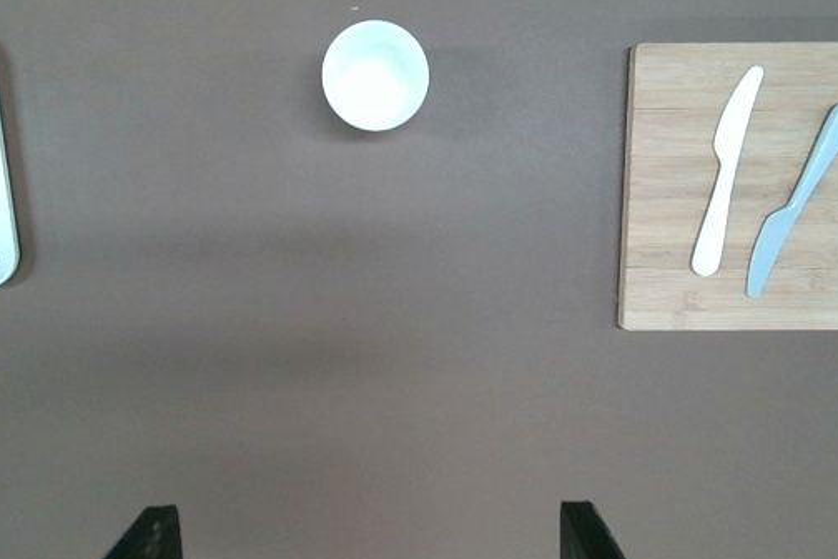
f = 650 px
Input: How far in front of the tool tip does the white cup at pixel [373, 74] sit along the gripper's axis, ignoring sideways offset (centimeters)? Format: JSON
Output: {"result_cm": 37.1}
